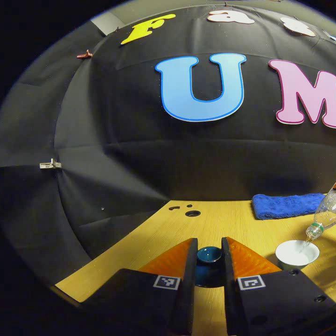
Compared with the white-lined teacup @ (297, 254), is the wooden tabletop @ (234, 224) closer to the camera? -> No.
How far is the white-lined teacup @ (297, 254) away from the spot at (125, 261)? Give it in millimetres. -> 345 millimetres.
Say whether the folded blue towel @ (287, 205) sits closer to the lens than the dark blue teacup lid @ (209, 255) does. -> No.
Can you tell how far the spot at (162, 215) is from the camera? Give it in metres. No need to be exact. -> 0.56 metres.
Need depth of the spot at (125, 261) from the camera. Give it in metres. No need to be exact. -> 0.26 metres.
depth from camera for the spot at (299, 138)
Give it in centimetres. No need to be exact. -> 38 centimetres.
